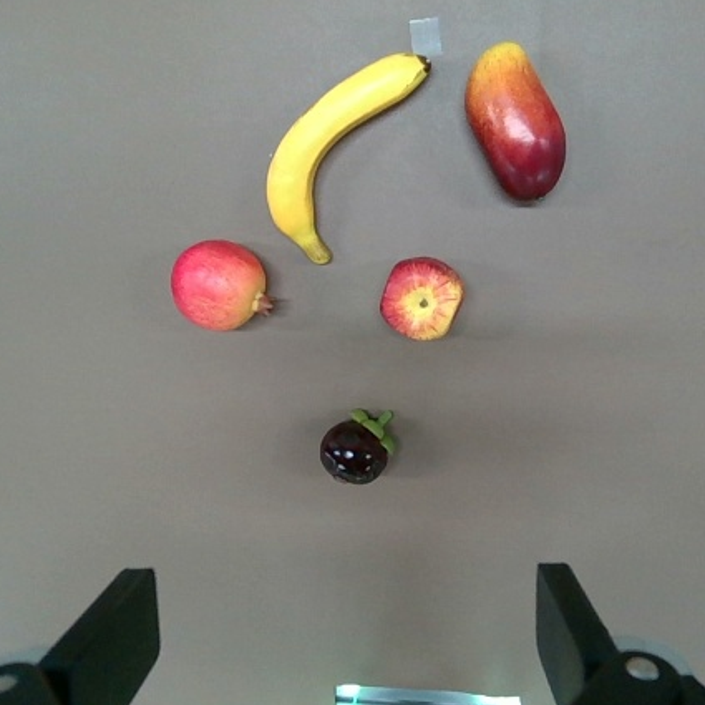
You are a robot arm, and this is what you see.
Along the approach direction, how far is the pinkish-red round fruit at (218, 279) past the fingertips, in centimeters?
Looks like 36.3 centimeters.

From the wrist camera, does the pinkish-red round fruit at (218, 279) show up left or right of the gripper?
left

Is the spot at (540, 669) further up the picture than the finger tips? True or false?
False.

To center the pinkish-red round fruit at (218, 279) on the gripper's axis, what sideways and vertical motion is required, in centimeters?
You'd move 13.1 centimeters to the left and 7.7 centimeters up.

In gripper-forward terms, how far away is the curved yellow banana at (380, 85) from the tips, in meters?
0.357 meters.

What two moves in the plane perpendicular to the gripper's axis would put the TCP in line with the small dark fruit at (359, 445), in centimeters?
The sideways and vertical offset from the gripper's axis to the small dark fruit at (359, 445) is 1.9 centimeters to the left and 6.7 centimeters down.

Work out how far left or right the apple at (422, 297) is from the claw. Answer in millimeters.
34 millimeters to the right, roughly.

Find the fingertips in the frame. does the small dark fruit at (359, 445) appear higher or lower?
In the frame, the small dark fruit at (359, 445) appears higher than the fingertips.

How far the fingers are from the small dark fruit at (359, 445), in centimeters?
Distance is 40.1 centimeters.

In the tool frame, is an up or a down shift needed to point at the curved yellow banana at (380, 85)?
In the end effector's frame, the vertical direction toward the curved yellow banana at (380, 85) is up.

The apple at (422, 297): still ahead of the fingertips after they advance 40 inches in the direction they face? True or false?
false

